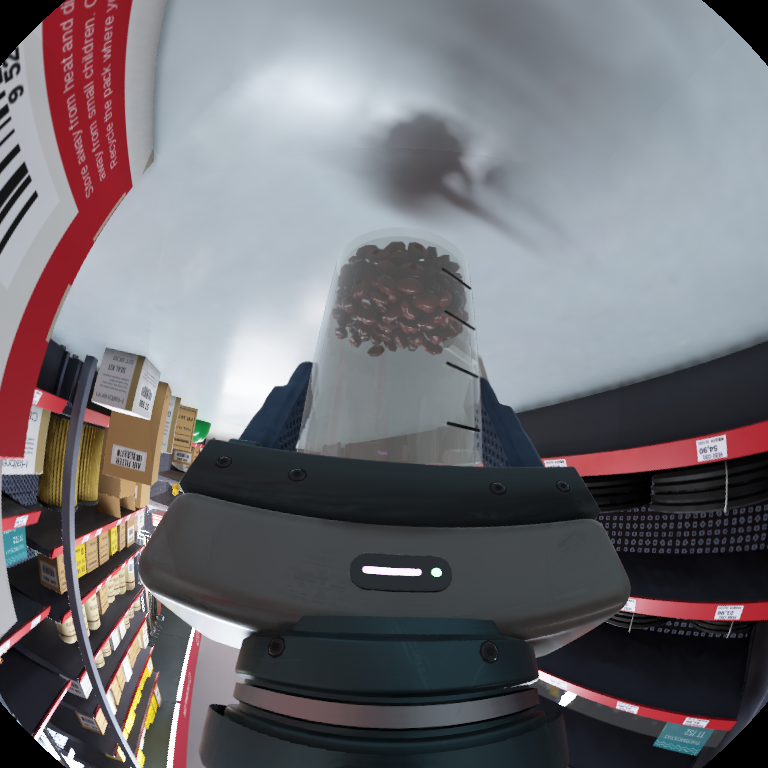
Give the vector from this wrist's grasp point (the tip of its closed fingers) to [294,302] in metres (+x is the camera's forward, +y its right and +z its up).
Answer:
(0.151, -0.104, 0.091)

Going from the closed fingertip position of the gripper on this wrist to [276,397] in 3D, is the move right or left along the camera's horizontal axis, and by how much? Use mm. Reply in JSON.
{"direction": "left", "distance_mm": 51}

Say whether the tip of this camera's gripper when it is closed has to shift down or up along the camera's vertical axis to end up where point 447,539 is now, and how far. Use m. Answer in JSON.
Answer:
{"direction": "down", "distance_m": 0.031}

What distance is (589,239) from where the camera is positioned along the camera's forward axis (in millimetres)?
175

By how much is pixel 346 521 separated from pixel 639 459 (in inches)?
20.70

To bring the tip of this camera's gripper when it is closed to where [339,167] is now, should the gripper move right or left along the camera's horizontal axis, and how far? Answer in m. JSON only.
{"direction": "left", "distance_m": 0.033}

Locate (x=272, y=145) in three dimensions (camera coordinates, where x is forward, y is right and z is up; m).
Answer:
(0.132, -0.067, 0.143)

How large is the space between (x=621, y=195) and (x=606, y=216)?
2.2cm

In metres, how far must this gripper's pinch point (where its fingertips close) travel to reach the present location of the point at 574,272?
0.197

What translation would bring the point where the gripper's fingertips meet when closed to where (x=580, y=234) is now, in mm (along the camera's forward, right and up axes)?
(9, 143, 113)

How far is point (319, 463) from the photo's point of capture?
7.4 cm

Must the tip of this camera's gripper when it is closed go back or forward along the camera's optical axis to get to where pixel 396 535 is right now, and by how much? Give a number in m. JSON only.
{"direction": "back", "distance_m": 0.108}

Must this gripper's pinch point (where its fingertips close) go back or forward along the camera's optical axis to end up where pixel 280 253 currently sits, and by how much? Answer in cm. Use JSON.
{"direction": "forward", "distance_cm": 7.1}

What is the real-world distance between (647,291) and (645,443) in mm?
331

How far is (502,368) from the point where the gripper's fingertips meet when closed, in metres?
0.342

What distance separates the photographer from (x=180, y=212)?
17.5 centimetres

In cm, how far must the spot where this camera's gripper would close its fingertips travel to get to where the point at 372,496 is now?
10.2

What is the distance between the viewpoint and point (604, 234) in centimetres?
16.5

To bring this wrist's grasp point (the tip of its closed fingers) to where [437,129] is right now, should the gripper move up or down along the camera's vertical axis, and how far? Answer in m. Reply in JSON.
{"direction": "up", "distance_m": 0.139}

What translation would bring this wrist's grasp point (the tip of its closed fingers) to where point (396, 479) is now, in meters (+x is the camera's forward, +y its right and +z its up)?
(-0.093, -0.002, -0.023)
